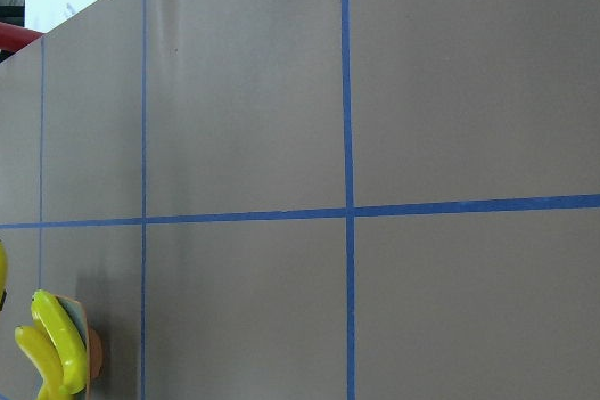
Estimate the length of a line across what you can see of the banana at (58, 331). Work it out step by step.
Real size ≈ 15.5 cm
Edges: (41, 290), (82, 389)
Size in pixels = √((82 − 41)² + (389 − 290)²) = 107 px
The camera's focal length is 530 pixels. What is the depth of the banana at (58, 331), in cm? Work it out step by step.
Depth = focal length × real size / size in pixels = 530 × 15.5 / 107 = 76.8 cm
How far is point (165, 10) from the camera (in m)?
0.756
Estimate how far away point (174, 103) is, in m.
0.728
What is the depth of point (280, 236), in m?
0.590
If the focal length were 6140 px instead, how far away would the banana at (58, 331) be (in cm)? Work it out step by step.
Depth = focal length × real size / size in pixels = 6140 × 15.5 / 107 = 889.4 cm
